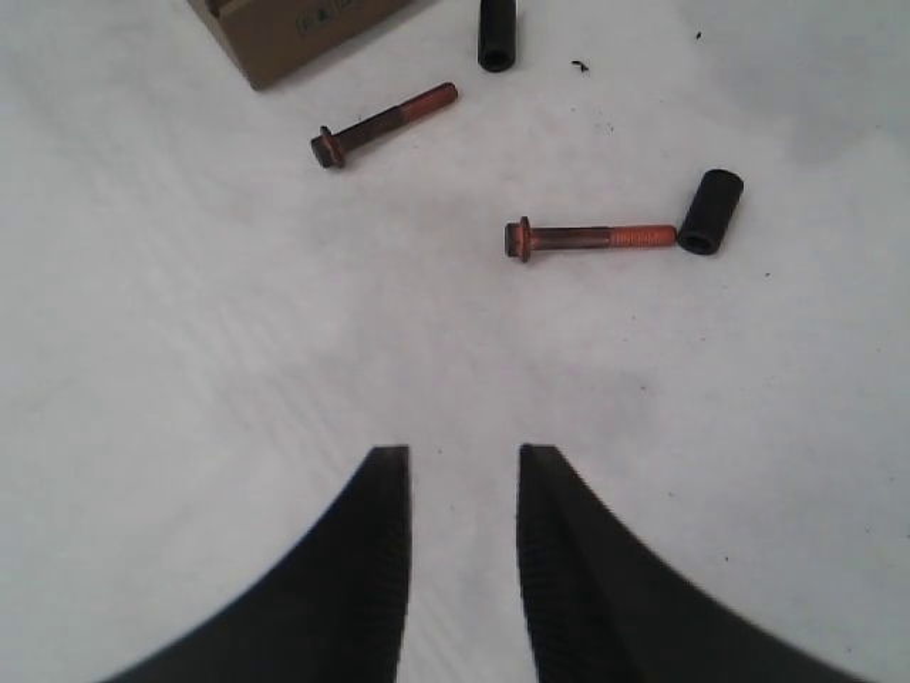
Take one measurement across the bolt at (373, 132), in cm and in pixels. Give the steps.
Physical span ≈ 6.5 cm
Endpoints: (315, 153), (442, 108)
Span in the image = √((442 − 315)² + (153 − 108)²) = 135 px
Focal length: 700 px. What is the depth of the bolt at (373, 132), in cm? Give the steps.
Distance from the camera = focal length × physical span ÷ span in the image = 700 × 6.5 ÷ 135 = 33.7 cm
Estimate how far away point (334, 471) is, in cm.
28.2
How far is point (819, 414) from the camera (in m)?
0.28
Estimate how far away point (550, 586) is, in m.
0.09
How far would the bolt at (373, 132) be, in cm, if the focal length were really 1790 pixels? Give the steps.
Distance from the camera = focal length × physical span ÷ span in the image = 1790 × 6.5 ÷ 135 = 86.2 cm
